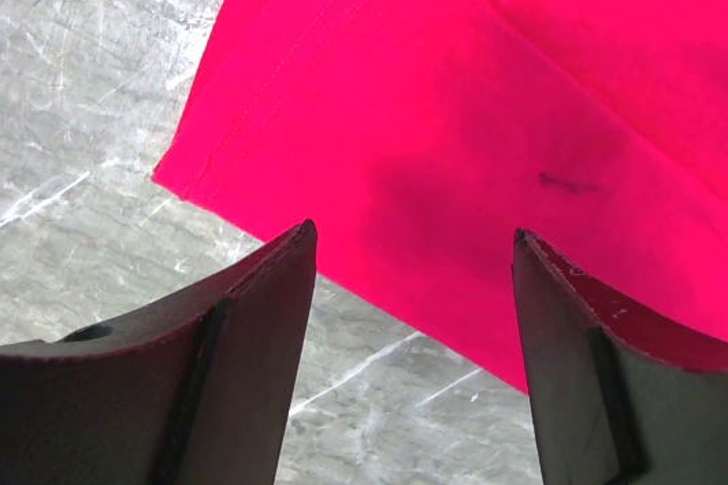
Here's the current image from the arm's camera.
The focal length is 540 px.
Input: Left/right offset of the cloth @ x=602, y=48 with respect to the end effector, in cm?
Output: My estimate is 6.1 centimeters to the right.
Input: What is the projected distance from the fingertips to the cloth along the approach direction, in cm?
Output: Something like 6.5 centimeters.
